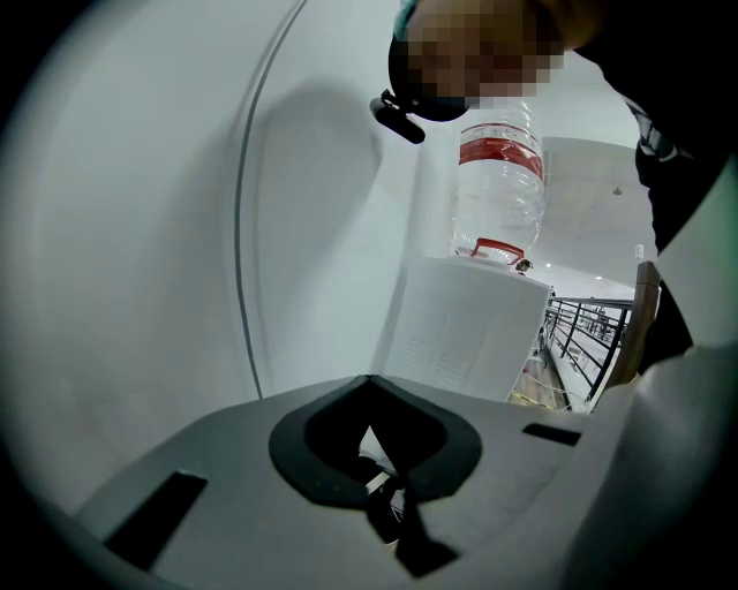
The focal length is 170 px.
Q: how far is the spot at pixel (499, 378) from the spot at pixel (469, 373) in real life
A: 58 millimetres
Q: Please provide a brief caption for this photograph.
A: Gripper view of an indoor space
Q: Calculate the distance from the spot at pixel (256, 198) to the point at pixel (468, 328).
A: 384 millimetres
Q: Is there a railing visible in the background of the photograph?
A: Yes, on the right side.
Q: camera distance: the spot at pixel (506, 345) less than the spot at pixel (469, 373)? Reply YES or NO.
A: YES
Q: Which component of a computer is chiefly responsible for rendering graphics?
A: The graphics processing unit (GPU)
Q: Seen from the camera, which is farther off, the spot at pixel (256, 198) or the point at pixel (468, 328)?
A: The point at pixel (468, 328)
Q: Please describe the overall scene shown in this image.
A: A wide-angle camera looks past a grey and black gripper toward pale surfaces and a large clear plastic bottle with red bands. A person in dark clothing, whose face is pixelated, leans in from the upper right. A dark railing and a bright interior are visible in the background on the right.
